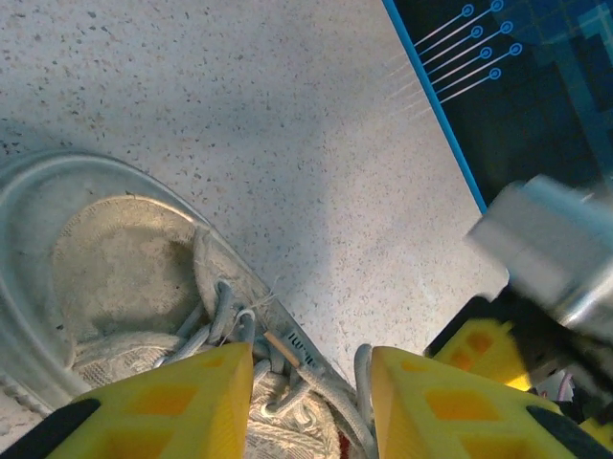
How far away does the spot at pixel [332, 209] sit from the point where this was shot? 32cm
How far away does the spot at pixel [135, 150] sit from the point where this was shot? 20cm
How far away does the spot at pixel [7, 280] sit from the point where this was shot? 11cm
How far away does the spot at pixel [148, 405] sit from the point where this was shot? 7cm
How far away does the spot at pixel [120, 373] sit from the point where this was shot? 12cm
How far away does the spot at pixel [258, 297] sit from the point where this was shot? 18cm
